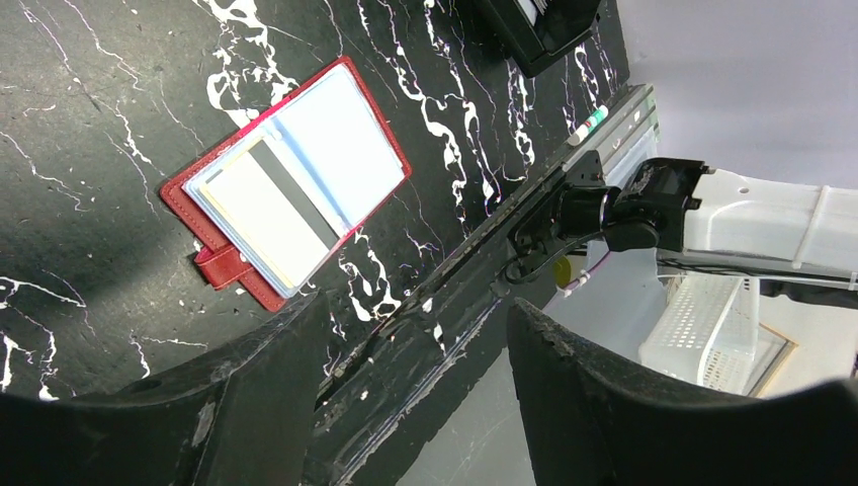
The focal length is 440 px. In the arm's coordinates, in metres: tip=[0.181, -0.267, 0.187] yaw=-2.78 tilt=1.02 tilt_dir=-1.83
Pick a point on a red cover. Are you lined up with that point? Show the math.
Red cover: at (225, 267)
Spot straight below the gripper: (237, 254)
Gap right in the image ~ -0.008 m
Gap up in the image ~ -0.007 m
Image right, in the arm's axes = (cos(yaw), sin(yaw)) = (cos(-2.78), sin(-2.78)) = (-0.935, -0.354)
Image up, in the arm's axes = (-sin(yaw), cos(yaw)) = (0.354, -0.935)
Move = gap right * image right + gap up * image up = -0.008 * (-0.935, -0.354) + (-0.007) * (0.354, -0.935) = (0.005, 0.009) m
New position = tip + move = (0.181, -0.267) + (0.005, 0.009) = (0.186, -0.258) m
Distance to move = sqrt(0.005**2 + 0.009**2) = 0.010 m
Lined up (within 0.02 m)? 0.010 < 0.02, so yes
